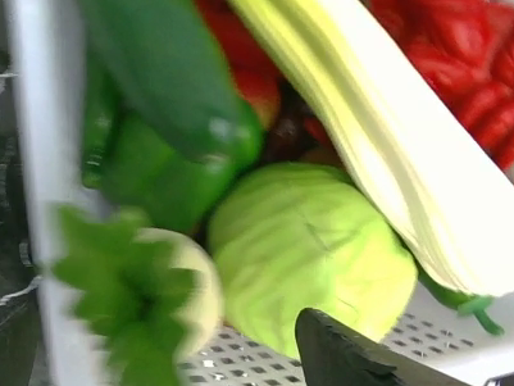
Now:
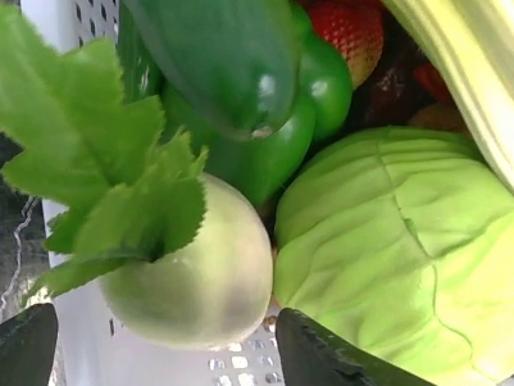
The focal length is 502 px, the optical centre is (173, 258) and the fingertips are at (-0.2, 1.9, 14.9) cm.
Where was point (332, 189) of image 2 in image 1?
[255, 204]
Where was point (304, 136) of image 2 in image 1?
[230, 167]
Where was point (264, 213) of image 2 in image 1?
[197, 230]
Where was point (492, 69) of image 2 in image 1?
[358, 123]
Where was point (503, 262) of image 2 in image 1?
[372, 253]
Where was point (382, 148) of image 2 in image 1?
[287, 175]
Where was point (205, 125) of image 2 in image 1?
[168, 154]
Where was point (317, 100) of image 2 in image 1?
[240, 141]
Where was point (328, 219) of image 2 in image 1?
[254, 226]
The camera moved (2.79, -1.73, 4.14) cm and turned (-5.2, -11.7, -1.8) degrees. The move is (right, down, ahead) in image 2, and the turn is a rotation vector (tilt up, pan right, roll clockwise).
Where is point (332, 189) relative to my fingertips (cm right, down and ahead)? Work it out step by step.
Match in image 1: (255, 204)
Lens distortion: small
Corrected for the turn = (255, 204) rotated by (5.2, 11.7, 1.8) degrees = (370, 157)
Parallax in x = 370 - 332 = 38 px
Pixels from centre = 370 - 173 = 197 px
Depth = (focal length · move right - pixels from centre · move ahead) / parallax = (502 · 2.79 - 197 · 4.14) / 38 = (1400.58 - 815.58) / 38 = 585 / 38 = 15.4 cm
Right of the camera = (x - centre x) · depth / focal length = (332 - 173) · 15.4 / 502 = 4.9 cm
Down from the camera = (y - centre y) · depth / focal length = (189 - 258) · 15.4 / 502 = -2.1 cm
From the fingertips = (right, down, depth) - fingertips = (4.9, -2.1, 15.4) - (-0.2, 1.9, 14.9) = (5.1, -4.0, 0.5) cm
Between the fingers? no
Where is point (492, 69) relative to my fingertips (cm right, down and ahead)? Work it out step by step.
Match in image 1: (358, 123)
Lens distortion: small
Corrected for the turn = (358, 123) rotated by (5.2, 11.7, 1.8) degrees = (500, 63)
Parallax in x = 500 - 492 = 8 px, too small to triangulate
Depth ≈ 13.2 cm
Right of the camera = (x - centre x) · depth / focal length = (492 - 173) · 13.2 / 502 = 8.4 cm
Down from the camera = (y - centre y) · depth / focal length = (69 - 258) · 13.2 / 502 = -5.0 cm
From the fingertips = (right, down, depth) - fingertips = (8.4, -5.0, 13.2) - (-0.2, 1.9, 14.9) = (8.6, -6.9, -1.7) cm
Between the fingers? no
